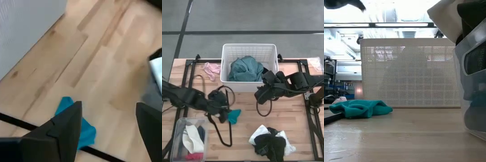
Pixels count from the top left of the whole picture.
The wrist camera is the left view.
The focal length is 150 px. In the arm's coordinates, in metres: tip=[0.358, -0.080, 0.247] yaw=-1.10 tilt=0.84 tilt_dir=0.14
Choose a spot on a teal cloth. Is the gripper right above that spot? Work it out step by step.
Teal cloth: pixel (85, 132)
Spot straight below the gripper: (63, 134)
Gap right in the picture ≈ 0.045 m
Gap up in the picture ≈ 0.005 m
Picture right, in the arm's axes = (cos(yaw), sin(yaw)) = (cos(-1.10), sin(-1.10)) = (0.454, -0.891)
Picture up, in the arm's axes = (-sin(yaw), cos(yaw)) = (0.891, 0.454)
Move = gap right × picture right + gap up × picture up = 0.045 × (0.454, -0.891) + 0.005 × (0.891, 0.454) = (0.025, -0.038) m
Goal = tip + move = (0.358, -0.080) + (0.025, -0.038) = (0.383, -0.118) m
Distance to move = √(0.025² + (-0.038)²) = 0.045 m
Lined up (within 0.02 m)? 0.045 ≥ 0.02, so no
